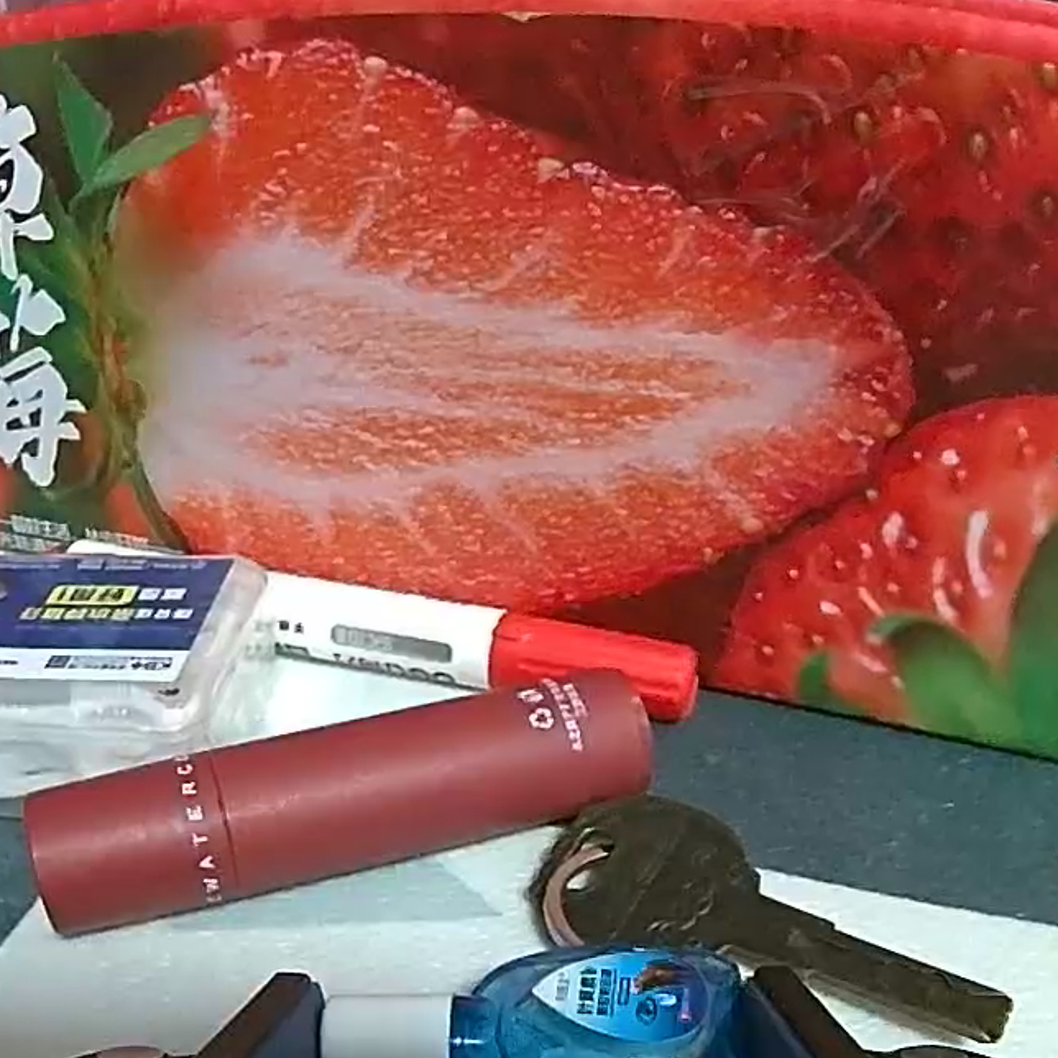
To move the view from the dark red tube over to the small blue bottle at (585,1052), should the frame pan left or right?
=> right
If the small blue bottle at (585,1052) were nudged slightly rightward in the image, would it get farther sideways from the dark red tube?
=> yes
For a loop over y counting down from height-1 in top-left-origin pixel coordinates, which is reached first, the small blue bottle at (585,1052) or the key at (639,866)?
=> the small blue bottle
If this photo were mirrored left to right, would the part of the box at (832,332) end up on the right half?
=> no
